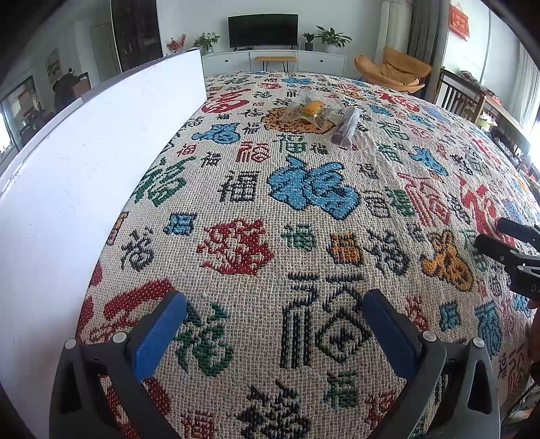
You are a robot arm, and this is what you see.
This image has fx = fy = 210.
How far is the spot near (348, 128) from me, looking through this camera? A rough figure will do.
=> 8 inches
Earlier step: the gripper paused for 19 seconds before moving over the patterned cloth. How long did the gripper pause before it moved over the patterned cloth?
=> It paused for 19 seconds.
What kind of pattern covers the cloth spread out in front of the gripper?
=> Colourful patchy motifs on beige
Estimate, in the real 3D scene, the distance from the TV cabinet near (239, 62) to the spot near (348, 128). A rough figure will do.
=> 107 inches
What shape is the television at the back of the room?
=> It is a wide, flat rectangle.
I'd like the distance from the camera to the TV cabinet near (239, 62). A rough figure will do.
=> 76 inches
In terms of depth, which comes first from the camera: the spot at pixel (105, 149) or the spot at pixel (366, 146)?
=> the spot at pixel (105, 149)
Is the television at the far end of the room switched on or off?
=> It looks off, with a dark screen
